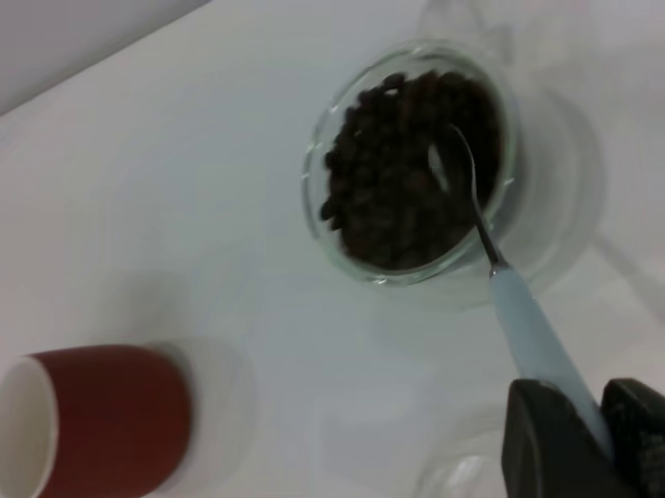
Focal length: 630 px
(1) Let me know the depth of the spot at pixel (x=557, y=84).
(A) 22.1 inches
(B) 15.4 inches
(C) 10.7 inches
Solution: C
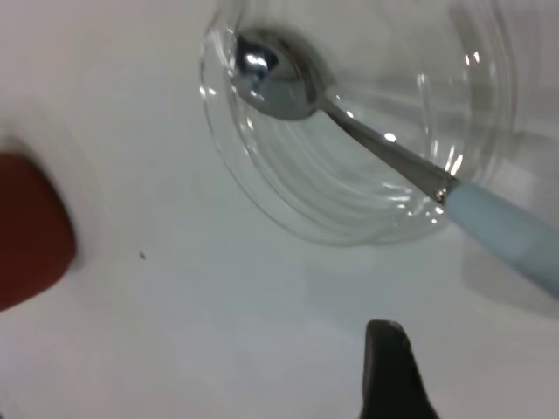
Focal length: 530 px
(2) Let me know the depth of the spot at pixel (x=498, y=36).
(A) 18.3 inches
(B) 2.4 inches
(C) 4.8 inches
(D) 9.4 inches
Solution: C
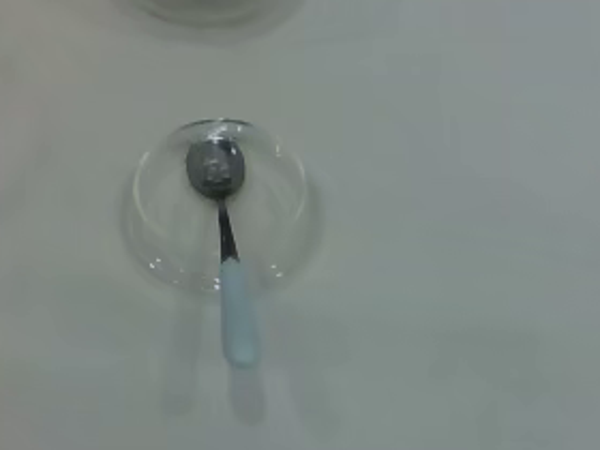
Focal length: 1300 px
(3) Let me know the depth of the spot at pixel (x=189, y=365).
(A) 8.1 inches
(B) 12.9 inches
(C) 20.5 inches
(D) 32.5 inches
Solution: C
